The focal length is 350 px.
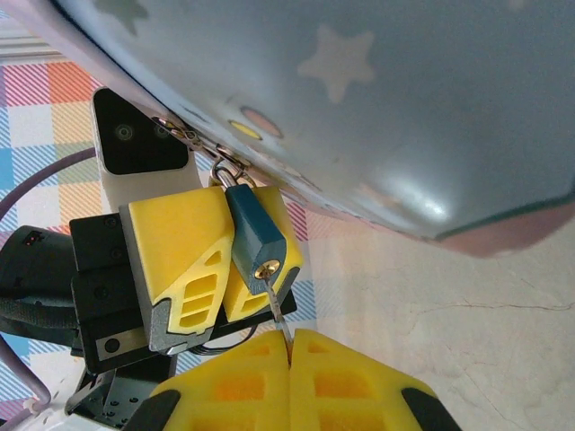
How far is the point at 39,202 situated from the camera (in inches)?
29.17

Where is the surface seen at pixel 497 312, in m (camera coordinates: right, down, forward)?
(0.097, 0.043, 0.158)

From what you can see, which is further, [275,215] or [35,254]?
[35,254]

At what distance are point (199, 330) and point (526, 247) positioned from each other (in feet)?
0.43

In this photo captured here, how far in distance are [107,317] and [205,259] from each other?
3.15 inches

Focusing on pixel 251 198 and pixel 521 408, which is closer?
pixel 251 198

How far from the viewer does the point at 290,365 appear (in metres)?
0.07

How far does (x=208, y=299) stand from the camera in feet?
0.41

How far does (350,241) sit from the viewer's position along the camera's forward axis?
39.1cm

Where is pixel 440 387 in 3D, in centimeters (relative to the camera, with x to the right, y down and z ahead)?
(9.8, 10.6, 21.7)

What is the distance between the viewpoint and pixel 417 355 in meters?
0.25

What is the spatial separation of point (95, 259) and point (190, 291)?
63mm

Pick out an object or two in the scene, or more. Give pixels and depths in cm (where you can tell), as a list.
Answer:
- key [279, 312]
- padlock [256, 236]: 9.3 cm

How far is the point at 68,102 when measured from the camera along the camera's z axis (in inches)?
29.52

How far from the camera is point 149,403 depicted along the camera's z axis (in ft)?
0.20

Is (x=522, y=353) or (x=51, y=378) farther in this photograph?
(x=51, y=378)

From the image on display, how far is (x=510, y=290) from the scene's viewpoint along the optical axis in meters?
0.15

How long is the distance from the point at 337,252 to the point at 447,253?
0.27 m
